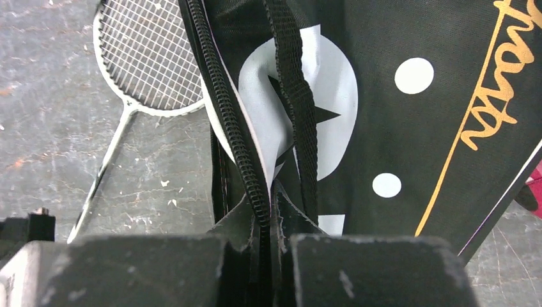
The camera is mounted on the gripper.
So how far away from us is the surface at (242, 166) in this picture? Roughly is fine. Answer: 0.11 meters
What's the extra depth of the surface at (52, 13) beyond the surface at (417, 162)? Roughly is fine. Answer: 0.14 meters
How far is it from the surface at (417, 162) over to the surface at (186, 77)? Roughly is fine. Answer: 0.25 meters
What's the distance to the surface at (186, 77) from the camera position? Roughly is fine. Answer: 0.31 meters
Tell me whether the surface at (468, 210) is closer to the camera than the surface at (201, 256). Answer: No
